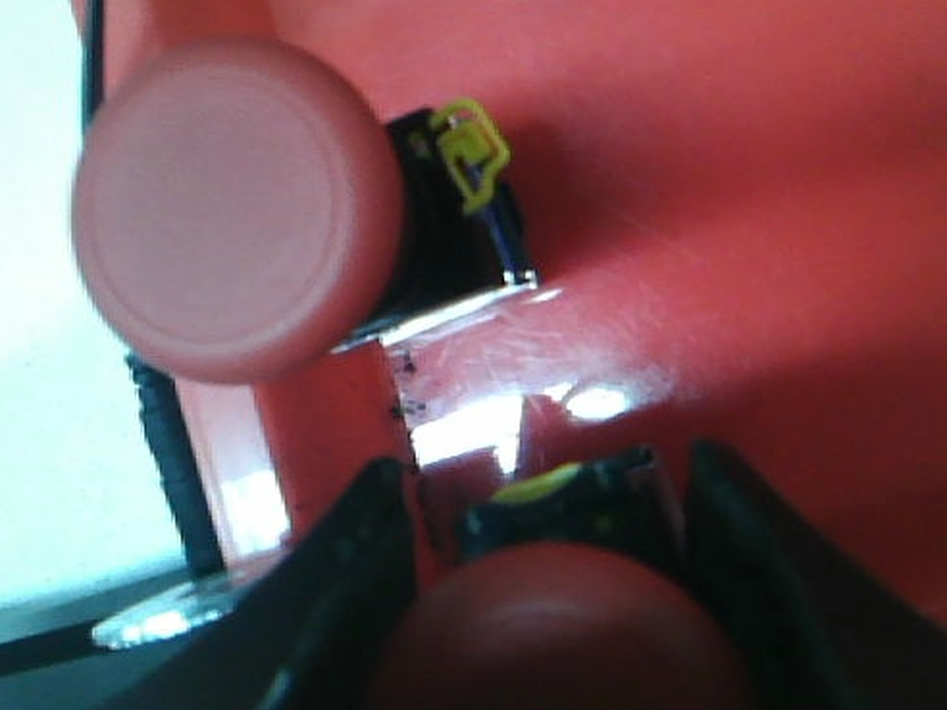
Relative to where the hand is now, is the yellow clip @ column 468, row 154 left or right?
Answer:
left
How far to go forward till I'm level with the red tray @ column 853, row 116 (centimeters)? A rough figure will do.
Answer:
7
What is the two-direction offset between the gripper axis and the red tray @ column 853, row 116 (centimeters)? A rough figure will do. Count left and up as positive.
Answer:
[-5, 4]
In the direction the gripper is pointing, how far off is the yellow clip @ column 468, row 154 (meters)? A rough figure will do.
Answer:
0.04
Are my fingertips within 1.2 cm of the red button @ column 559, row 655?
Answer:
No
